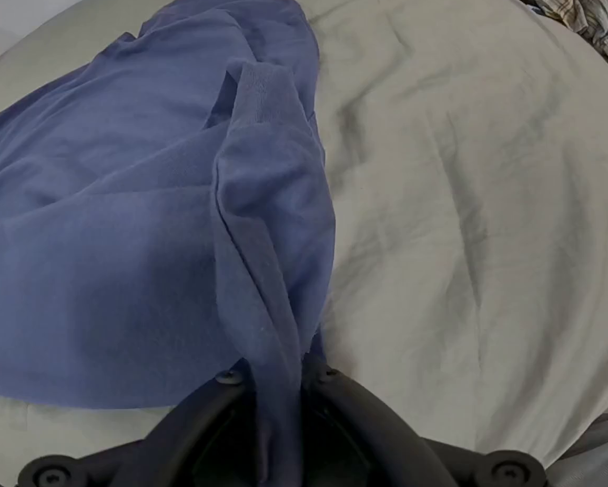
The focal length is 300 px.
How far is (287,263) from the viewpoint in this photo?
0.129 meters

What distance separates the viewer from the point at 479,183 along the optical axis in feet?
0.496

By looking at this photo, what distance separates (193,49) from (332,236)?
8.68 inches

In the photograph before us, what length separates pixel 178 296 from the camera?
0.143 meters

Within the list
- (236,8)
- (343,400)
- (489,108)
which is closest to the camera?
(343,400)

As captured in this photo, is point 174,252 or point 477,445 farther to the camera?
point 174,252

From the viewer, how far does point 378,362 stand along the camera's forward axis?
0.119 metres

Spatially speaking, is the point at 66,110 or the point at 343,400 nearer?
the point at 343,400

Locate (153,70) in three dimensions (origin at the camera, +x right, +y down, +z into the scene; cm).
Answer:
(-13.7, -15.9, 22.1)

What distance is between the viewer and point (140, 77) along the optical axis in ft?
0.717

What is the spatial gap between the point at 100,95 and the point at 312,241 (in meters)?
0.252

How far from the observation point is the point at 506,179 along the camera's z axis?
151 millimetres

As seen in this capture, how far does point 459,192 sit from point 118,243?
19.5cm

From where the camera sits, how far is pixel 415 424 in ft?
0.352

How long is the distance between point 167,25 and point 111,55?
0.237 feet

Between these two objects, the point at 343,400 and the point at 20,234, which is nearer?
the point at 343,400

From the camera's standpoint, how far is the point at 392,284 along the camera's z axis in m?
0.133

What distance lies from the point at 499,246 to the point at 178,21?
0.330 meters

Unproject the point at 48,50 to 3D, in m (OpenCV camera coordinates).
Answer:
(-0.500, -0.376, 0.354)

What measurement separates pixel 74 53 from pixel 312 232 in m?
0.483

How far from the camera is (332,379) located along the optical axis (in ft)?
0.285

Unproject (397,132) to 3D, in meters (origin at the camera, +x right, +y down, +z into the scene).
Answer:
(0.058, -0.067, 0.169)

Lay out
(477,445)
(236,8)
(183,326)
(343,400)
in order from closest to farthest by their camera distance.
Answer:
(343,400) < (477,445) < (183,326) < (236,8)
